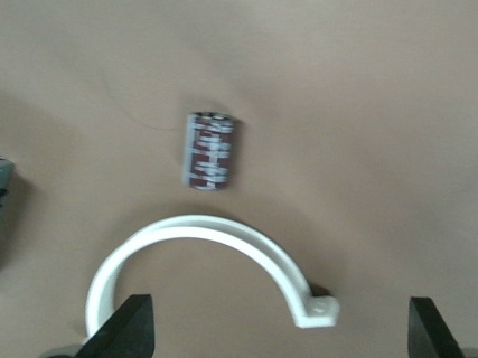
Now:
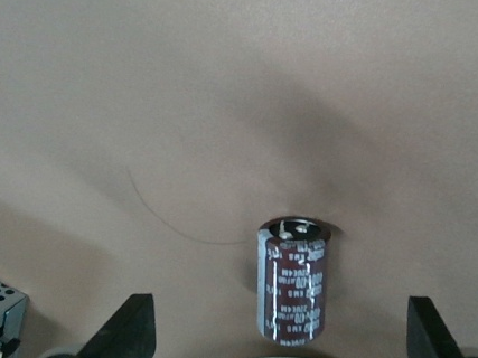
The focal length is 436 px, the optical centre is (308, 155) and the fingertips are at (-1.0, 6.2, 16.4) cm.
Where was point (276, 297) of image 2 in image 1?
[195, 155]
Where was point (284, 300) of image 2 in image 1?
[201, 157]
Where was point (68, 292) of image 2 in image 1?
[46, 161]
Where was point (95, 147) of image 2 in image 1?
[78, 51]
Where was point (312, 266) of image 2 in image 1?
[223, 137]
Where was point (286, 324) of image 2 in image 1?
[201, 174]
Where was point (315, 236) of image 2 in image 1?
[226, 120]
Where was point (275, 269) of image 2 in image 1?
[197, 135]
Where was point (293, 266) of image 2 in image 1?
[209, 135]
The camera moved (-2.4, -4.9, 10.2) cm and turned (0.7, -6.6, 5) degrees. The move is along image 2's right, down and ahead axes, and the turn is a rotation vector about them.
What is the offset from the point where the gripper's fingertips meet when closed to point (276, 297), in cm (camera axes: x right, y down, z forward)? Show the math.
Same point in image 1: (195, 155)
Lens distortion: small
With the camera's turn undone = (195, 155) rotated by (-0.7, 6.6, -5) degrees = (248, 168)
Parallax in y = 168 - 297 = -129 px
Pixels from centre = 168 - 155 = 13 px
Depth = (focal length * move down - pixels from centre * move ahead) / parallax = (436 * (-4.9) - 13 * 10.2) / (-129) = (-2136.4 - 132.6) / (-129) = -2269 / (-129) = 17.6 cm
Right of the camera = (x - centre x) * depth / focal length = (276 - 308) * 17.6 / 436 = -1.3 cm
Down from the camera = (y - centre y) * depth / focal length = (297 - 155) * 17.6 / 436 = 5.7 cm
Offset = (right, down, depth) - fingertips = (-1.3, 5.7, 17.6) - (-1.0, 6.2, 16.4) = (-0.3, -0.5, 1.2) cm
Would closing now pinch that exact spot? maybe
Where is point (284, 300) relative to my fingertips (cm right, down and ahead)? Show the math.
Same point in image 1: (201, 157)
Lens distortion: small
With the camera's turn undone = (201, 157) rotated by (-0.7, 6.6, -5) degrees = (254, 169)
Parallax in y = 169 - 300 = -131 px
Pixels from centre = 169 - 155 = 14 px
Depth = (focal length * move down - pixels from centre * move ahead) / parallax = (436 * (-4.9) - 14 * 10.2) / (-131) = (-2136.4 - 142.8) / (-131) = -2279.2 / (-131) = 17.4 cm
Right of the camera = (x - centre x) * depth / focal length = (284 - 308) * 17.4 / 436 = -1.0 cm
Down from the camera = (y - centre y) * depth / focal length = (300 - 155) * 17.4 / 436 = 5.8 cm
Offset = (right, down, depth) - fingertips = (-1.0, 5.8, 17.4) - (-1.0, 6.2, 16.4) = (0.0, -0.4, 1.0) cm
Would closing now pinch that exact spot? maybe
